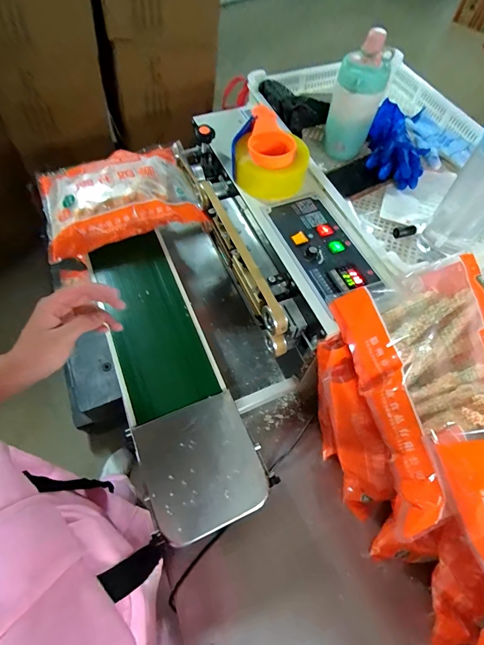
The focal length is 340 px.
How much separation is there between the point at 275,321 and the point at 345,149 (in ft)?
1.318

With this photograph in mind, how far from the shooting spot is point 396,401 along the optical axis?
16.59 inches

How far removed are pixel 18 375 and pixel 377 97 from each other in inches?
27.56

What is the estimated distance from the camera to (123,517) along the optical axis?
51.8cm

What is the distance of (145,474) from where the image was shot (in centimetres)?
46.2

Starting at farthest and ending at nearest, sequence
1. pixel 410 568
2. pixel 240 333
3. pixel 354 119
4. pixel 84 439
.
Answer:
pixel 84 439, pixel 240 333, pixel 354 119, pixel 410 568

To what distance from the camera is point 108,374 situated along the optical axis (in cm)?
117.8

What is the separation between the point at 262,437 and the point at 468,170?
532 millimetres

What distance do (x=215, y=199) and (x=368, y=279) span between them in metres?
0.300

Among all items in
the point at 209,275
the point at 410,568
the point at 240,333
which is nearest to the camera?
the point at 410,568

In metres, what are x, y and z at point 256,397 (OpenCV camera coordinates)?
(0.027, 0.136, 0.619)

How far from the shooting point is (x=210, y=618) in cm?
51.6

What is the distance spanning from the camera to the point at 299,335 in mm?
532

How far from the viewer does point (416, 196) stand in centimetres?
64.3

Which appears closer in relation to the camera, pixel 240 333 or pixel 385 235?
pixel 385 235

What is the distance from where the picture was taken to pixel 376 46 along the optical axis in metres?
0.556

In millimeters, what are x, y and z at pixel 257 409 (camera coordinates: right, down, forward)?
(30, 171, 669)

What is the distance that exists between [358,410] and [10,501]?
39.7 cm

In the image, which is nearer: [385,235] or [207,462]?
[207,462]

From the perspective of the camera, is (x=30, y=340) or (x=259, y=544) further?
(x=259, y=544)

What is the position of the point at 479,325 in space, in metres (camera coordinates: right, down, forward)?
(0.300, 0.004, 0.432)

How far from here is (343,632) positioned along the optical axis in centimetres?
51.2

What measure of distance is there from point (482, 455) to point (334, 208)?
414mm
